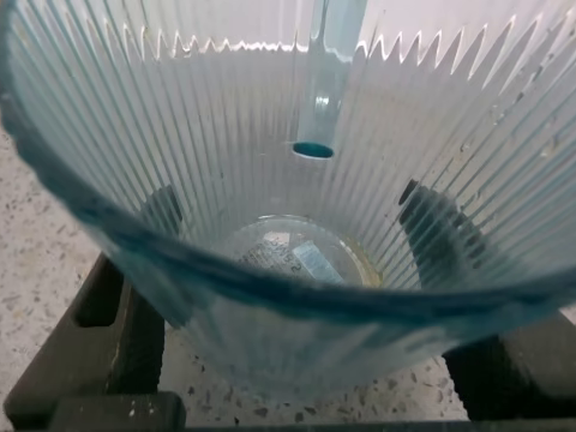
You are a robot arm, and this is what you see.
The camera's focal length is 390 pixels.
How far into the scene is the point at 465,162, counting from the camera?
12.2 cm
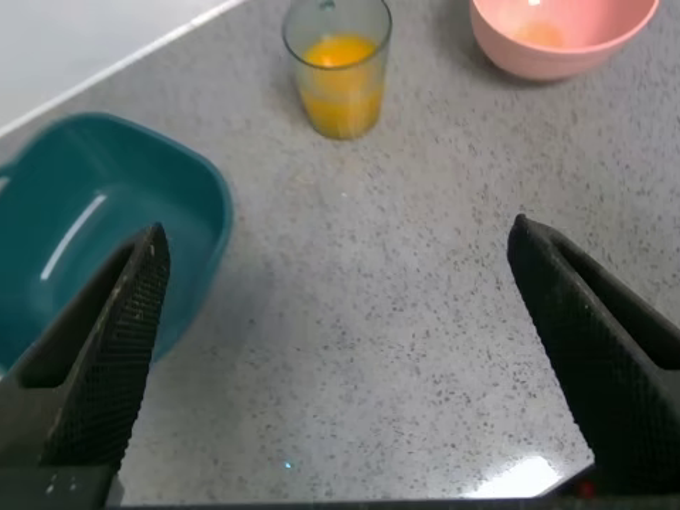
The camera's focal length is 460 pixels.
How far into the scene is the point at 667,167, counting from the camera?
41.2 cm
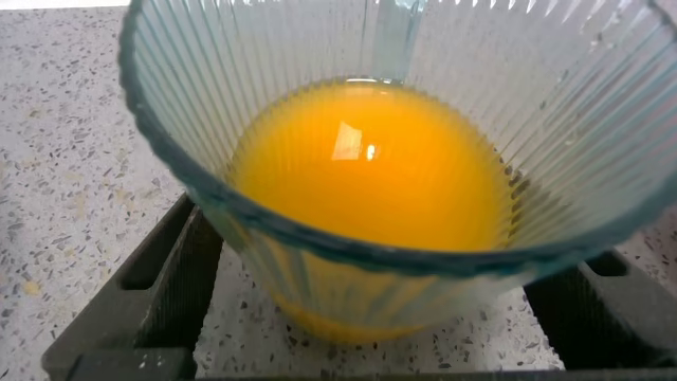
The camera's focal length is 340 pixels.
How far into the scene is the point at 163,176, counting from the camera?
16.5 cm
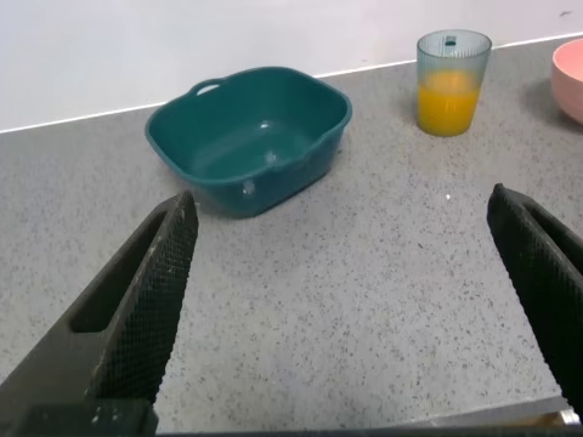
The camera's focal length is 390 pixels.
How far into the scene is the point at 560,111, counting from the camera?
50.3 cm
